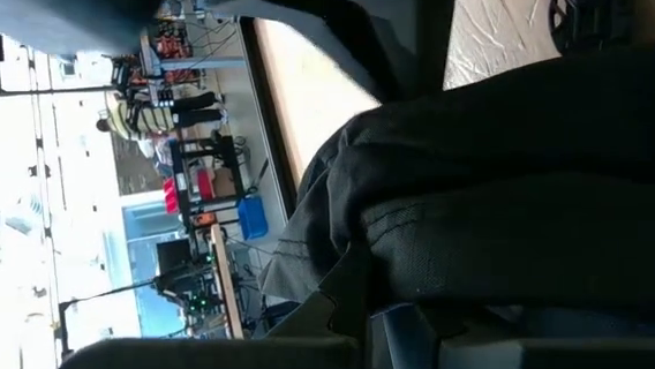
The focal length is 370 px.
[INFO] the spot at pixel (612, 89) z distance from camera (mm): 84
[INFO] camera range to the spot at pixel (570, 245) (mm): 73
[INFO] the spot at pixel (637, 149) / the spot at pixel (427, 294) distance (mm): 59
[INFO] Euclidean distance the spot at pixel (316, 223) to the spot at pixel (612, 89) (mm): 87
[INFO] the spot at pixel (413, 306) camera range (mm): 72
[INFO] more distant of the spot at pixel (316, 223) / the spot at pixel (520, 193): spot at pixel (316, 223)
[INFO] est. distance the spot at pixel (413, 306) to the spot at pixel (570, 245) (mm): 35
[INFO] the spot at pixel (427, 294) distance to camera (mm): 70
